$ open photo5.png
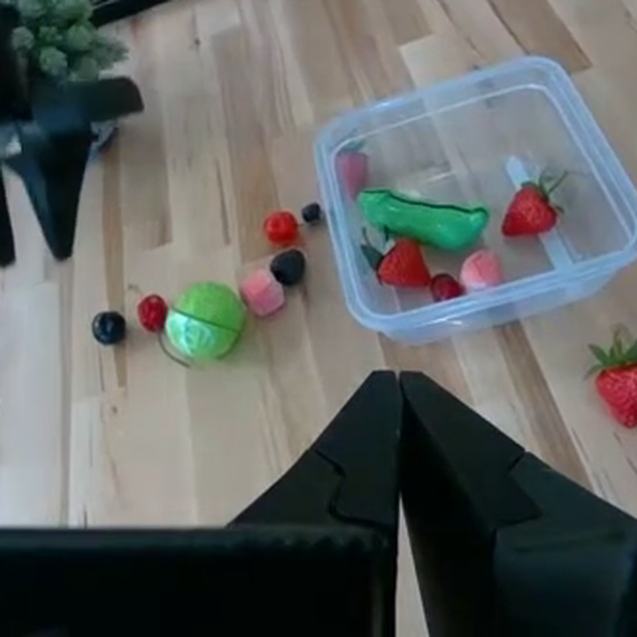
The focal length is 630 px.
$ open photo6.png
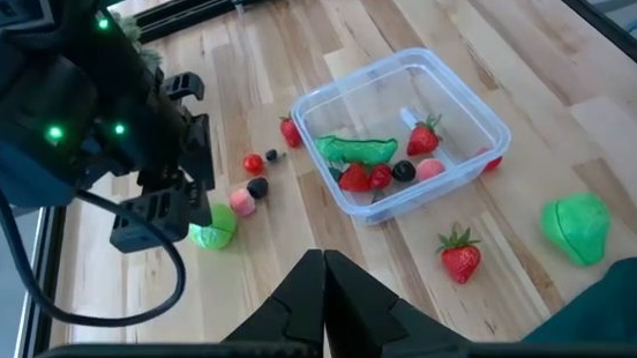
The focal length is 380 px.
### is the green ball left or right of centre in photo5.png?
left

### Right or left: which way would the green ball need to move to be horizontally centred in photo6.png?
right

